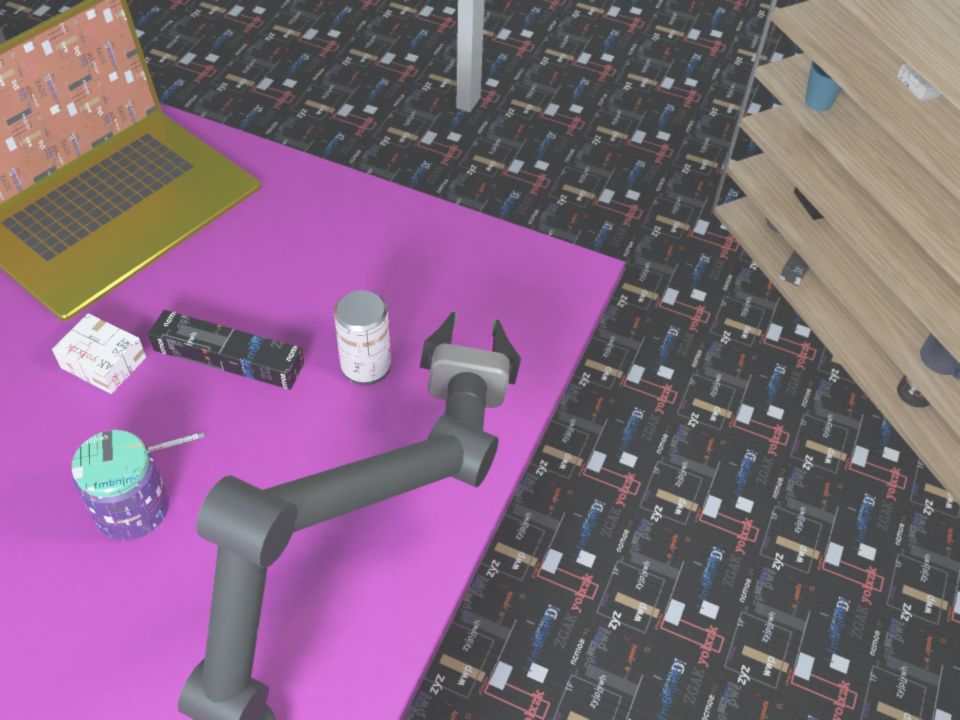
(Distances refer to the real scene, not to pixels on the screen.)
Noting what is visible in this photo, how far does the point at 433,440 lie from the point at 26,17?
2330 millimetres

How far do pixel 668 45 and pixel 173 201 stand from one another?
1.710m

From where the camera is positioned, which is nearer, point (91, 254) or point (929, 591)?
point (91, 254)

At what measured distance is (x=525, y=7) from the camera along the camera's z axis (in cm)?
290.2

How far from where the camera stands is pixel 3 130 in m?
1.465

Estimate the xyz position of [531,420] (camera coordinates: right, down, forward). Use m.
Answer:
(0.066, 0.078, 1.343)

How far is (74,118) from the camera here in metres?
1.544

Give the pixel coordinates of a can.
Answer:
(363, 337)

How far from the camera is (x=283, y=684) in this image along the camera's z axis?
1127 mm

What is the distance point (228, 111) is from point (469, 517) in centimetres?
168.5

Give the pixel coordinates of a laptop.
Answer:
[96, 161]

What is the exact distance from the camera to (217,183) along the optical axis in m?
1.569

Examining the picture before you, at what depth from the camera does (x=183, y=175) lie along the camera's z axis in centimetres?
157.7

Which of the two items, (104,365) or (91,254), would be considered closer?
(104,365)

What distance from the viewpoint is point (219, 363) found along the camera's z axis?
136.4 centimetres

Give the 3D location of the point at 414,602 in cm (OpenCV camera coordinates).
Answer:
(-7.5, 27.6, 118.9)

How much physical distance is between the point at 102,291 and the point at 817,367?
1431mm

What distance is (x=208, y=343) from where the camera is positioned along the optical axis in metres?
1.355

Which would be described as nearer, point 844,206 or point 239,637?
point 239,637
